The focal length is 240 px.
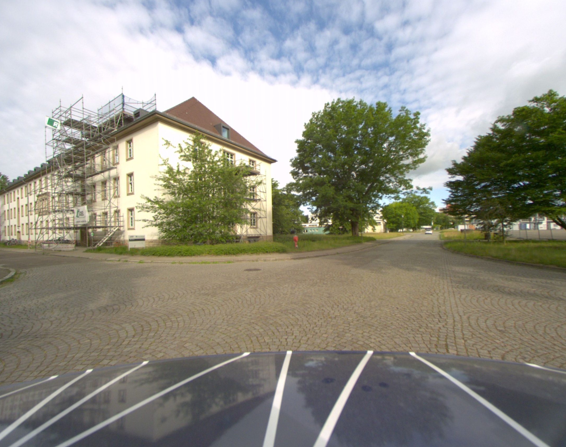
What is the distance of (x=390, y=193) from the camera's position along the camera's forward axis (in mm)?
30982

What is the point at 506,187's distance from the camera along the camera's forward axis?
2038cm

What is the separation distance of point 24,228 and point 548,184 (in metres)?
76.7

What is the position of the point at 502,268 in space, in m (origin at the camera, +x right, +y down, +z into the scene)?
(9.76, 2.01, 10.25)

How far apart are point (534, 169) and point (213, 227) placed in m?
23.5

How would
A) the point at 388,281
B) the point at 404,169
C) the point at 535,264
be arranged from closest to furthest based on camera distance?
1. the point at 388,281
2. the point at 535,264
3. the point at 404,169

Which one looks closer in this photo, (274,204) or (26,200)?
(274,204)

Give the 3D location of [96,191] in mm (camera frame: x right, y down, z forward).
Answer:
(-21936, -3731, 29012)

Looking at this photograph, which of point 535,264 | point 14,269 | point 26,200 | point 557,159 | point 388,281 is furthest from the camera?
point 26,200

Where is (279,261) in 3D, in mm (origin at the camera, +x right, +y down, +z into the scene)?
(-152, 2380, 14579)

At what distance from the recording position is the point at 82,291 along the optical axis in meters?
7.43

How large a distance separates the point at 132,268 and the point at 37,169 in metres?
51.4

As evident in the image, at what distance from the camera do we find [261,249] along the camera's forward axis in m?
16.3

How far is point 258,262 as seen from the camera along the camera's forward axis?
14.2 metres

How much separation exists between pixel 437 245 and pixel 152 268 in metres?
25.6

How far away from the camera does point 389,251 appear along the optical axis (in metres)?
17.9

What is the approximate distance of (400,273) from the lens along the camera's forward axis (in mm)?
9238

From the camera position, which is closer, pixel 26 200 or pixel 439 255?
pixel 439 255

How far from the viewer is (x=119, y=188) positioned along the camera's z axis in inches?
1012

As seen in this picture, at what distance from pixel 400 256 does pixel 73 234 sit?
40.0m

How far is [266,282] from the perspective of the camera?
7.79 meters

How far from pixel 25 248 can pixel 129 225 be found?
72.4 ft
